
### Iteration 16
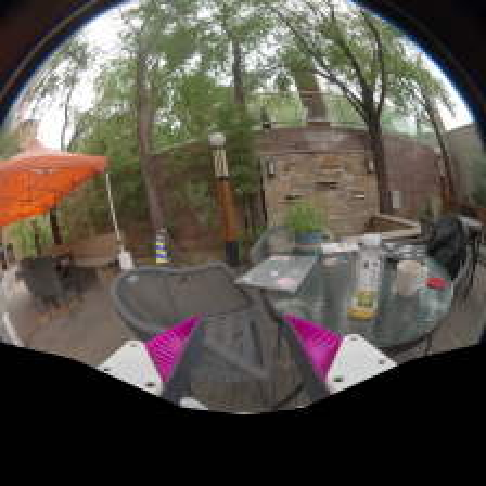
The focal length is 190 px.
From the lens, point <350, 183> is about 10.4 feet away.

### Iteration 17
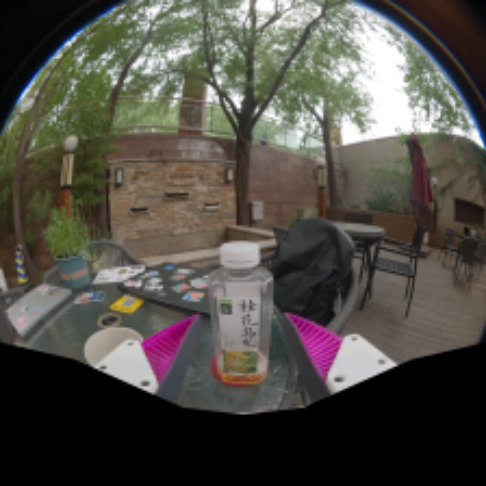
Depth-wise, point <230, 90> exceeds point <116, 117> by 2.6 feet.
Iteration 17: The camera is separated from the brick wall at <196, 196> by 11.0 feet.
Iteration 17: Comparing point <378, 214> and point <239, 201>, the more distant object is point <239, 201>.
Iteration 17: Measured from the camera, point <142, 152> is 9.1 feet away.
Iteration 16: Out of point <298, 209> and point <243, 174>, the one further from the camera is point <243, 174>.
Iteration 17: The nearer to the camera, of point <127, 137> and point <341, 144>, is point <127, 137>.
